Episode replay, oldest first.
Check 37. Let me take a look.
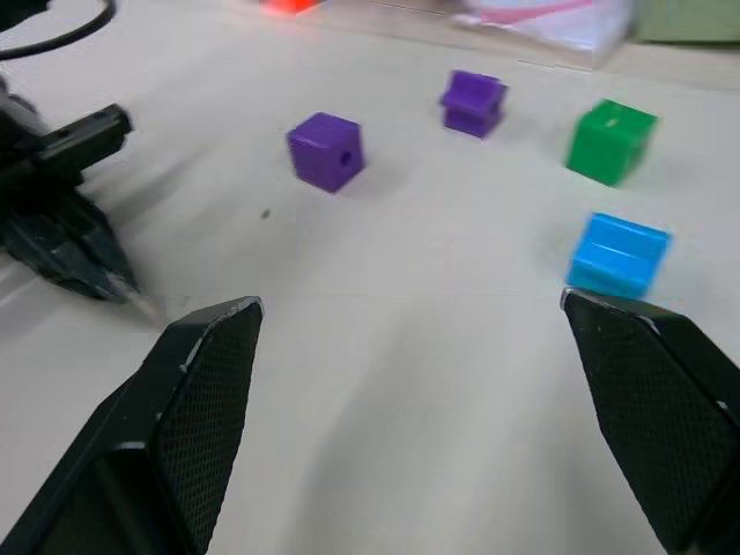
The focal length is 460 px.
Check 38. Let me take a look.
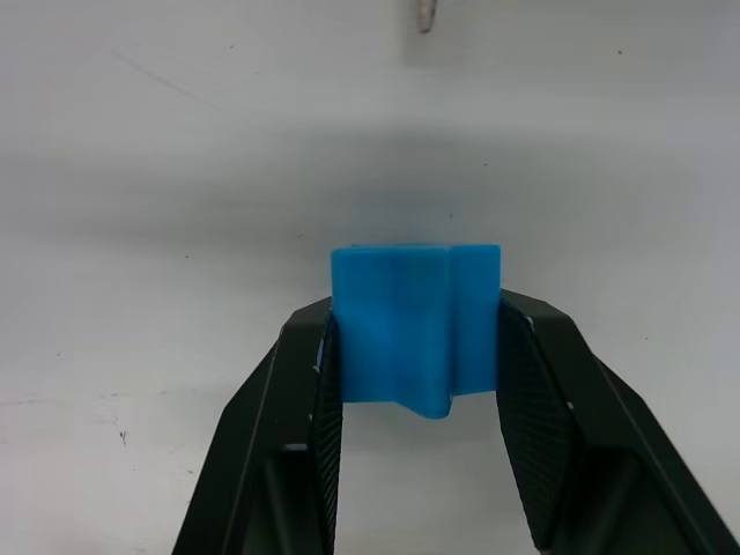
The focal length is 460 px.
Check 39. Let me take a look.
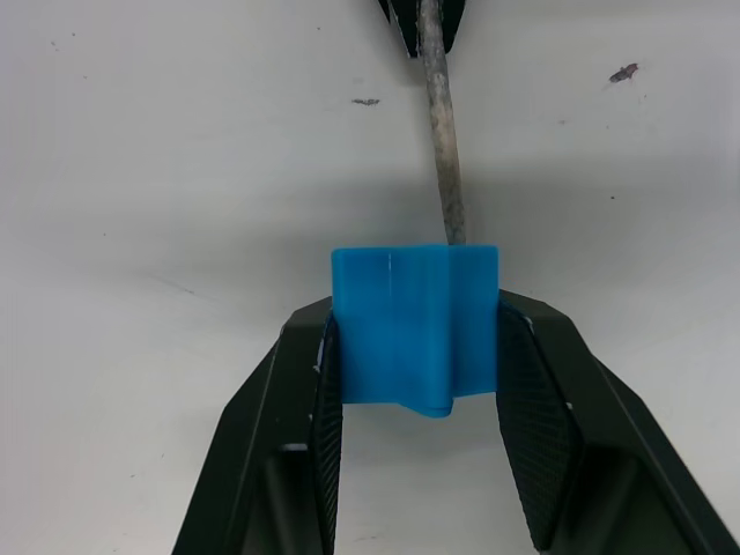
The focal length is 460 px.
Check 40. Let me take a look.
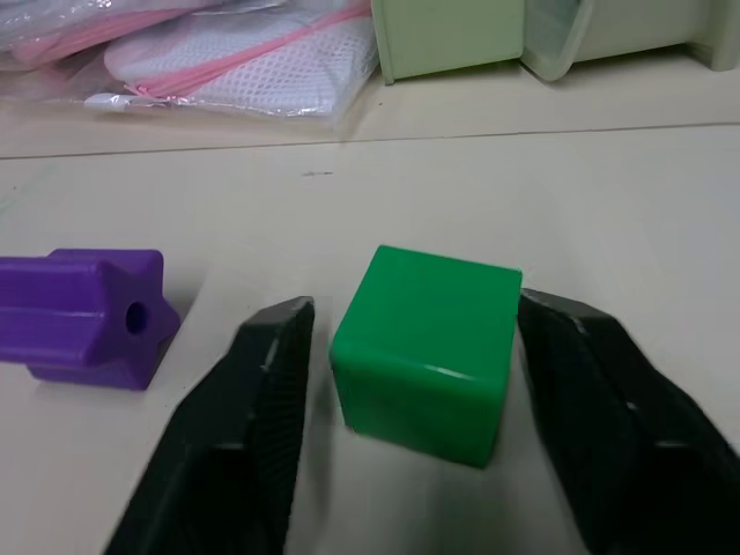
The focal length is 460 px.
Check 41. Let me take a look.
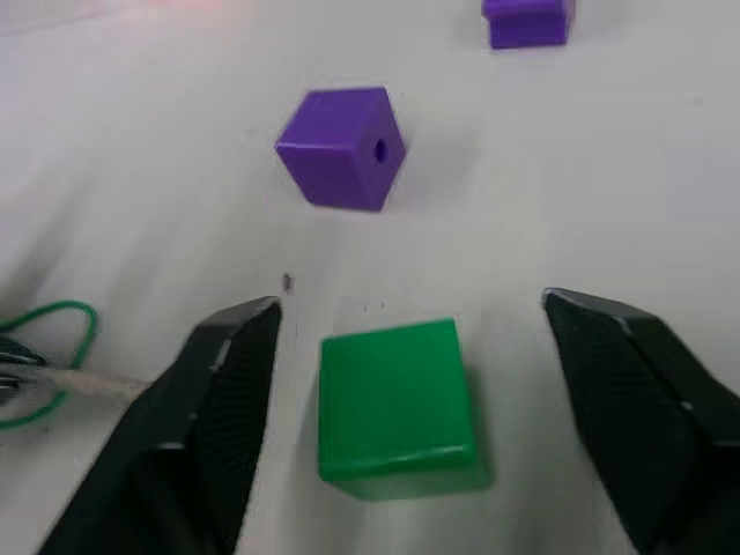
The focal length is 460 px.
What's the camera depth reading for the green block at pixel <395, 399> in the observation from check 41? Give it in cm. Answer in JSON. {"estimate_cm": 9.0}
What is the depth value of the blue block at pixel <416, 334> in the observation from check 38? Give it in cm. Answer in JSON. {"estimate_cm": 7.9}
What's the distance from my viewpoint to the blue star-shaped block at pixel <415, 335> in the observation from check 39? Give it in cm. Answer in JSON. {"estimate_cm": 7.8}
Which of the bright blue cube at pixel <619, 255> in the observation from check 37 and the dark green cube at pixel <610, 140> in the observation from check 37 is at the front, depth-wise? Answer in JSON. {"estimate": "bright blue cube"}
